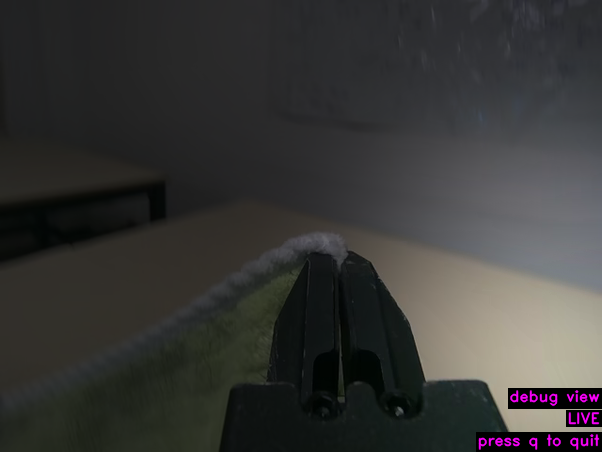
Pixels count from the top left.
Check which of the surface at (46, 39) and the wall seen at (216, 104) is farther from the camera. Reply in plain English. The more distant is the surface at (46, 39).
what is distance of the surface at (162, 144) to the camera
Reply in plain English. Somewhere near 65.4 inches.
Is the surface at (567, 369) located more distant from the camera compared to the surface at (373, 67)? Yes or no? no
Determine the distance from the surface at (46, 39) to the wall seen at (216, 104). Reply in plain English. Straight line: 42.2 inches.
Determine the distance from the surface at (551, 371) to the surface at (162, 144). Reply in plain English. 62.8 inches
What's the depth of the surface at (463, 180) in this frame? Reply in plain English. The camera is 41.5 inches from the surface at (463, 180).
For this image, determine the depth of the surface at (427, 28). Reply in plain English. About 39.1 inches.
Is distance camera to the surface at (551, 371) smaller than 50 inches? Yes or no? yes
